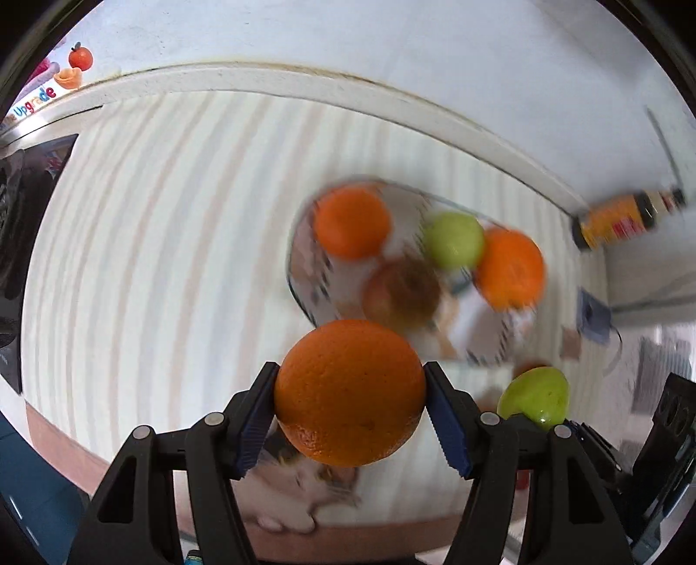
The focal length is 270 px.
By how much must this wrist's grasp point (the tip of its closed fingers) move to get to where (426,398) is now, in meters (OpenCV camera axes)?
(0.031, 0.007, -0.031)

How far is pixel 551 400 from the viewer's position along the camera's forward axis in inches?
5.18

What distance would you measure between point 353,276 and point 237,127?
21.3cm

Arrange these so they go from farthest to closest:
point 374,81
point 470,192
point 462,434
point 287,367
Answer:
point 470,192, point 374,81, point 287,367, point 462,434

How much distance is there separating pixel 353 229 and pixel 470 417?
0.493 ft

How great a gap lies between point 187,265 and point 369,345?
0.658ft

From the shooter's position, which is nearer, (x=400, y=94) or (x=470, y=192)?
(x=400, y=94)

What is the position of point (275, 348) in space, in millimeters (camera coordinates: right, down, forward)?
(-66, 47, 224)

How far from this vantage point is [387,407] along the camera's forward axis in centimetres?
8.6

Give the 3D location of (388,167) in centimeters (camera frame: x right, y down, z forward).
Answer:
(4.1, -14.0, 26.7)

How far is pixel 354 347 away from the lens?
0.096 m

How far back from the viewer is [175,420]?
0.194 metres

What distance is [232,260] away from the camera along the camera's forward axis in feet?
0.731

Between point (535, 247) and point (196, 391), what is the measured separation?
0.344m

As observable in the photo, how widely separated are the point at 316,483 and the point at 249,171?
1.045 ft

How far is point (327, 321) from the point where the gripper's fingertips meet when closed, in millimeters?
88

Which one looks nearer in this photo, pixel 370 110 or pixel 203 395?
pixel 203 395

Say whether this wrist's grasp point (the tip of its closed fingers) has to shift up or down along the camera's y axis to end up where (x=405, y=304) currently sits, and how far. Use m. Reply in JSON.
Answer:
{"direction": "up", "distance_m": 0.028}

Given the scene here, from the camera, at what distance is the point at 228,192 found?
0.228 meters

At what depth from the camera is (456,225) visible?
8.31 inches

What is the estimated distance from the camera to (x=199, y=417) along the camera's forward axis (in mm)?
200

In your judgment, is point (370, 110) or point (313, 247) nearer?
point (313, 247)

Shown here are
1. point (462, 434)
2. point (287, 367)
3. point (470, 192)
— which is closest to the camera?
point (462, 434)

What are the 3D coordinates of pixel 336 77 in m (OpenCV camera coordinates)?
(-0.015, -0.241, 0.222)

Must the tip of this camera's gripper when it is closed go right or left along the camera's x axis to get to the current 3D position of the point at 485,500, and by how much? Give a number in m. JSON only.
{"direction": "right", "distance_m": 0.030}

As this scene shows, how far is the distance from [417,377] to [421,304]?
0.100m

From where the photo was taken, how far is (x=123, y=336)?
18.9 centimetres
